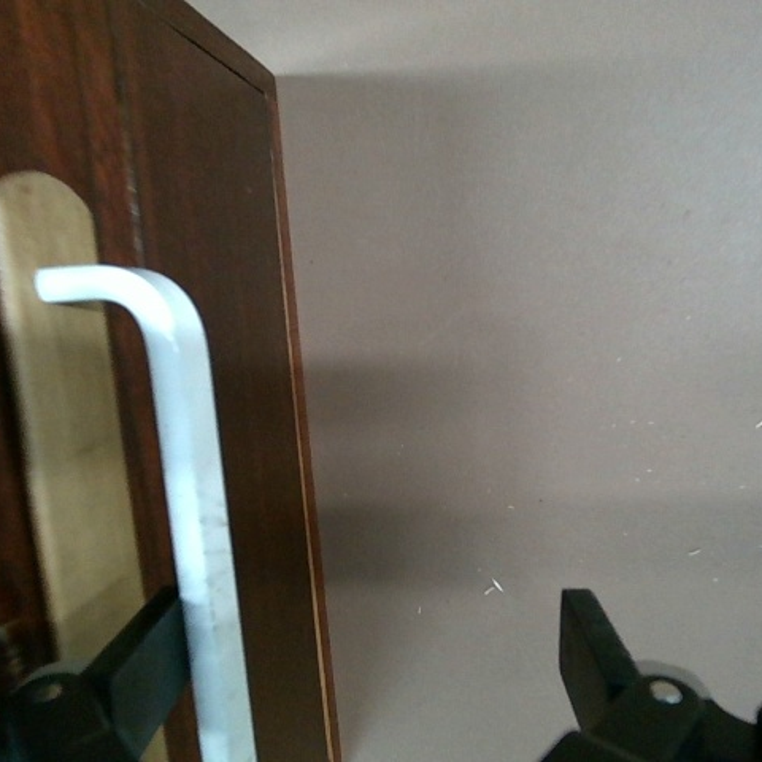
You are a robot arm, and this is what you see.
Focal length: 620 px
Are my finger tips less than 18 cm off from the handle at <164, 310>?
yep
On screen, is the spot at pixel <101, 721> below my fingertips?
yep
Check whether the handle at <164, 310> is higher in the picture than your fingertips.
yep
